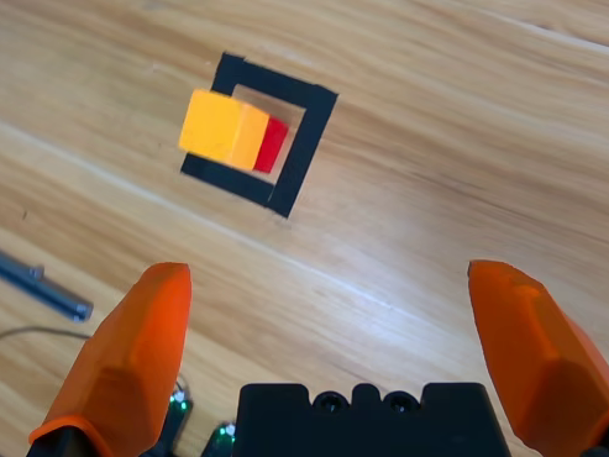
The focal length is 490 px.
**Question:** Could you estimate how far the spot at column 551, row 331 is from the camera (centimetres)? Leave out the unit.
**Answer:** 10.5

**Question:** Which lies at a shorter distance from the camera: the spot at column 51, row 147 or the spot at column 536, row 211?
**Answer:** spot at column 536, row 211

**Question:** If I'm looking through this camera, how far away is the spot at column 157, row 89 (centimetres)? Leave out the unit.
**Answer:** 41.3

**Question:** Along the viewing direction, how far away is the spot at column 229, row 374 (centimetres)? Leave out the unit.
**Answer:** 39.8

